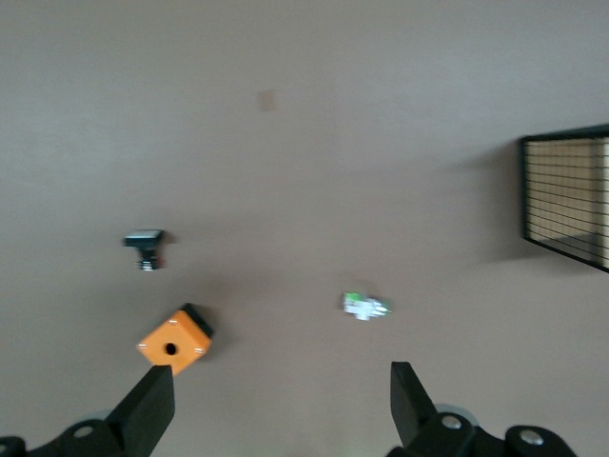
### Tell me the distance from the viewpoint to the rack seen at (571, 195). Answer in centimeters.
50.1 cm

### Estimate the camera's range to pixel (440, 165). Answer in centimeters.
55.2 cm

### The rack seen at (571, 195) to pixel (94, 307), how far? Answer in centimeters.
74.8 cm

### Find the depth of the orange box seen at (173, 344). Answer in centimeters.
56.3 cm

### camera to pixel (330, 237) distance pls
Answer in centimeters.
57.9 cm

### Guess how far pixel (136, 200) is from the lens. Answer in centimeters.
57.2 cm

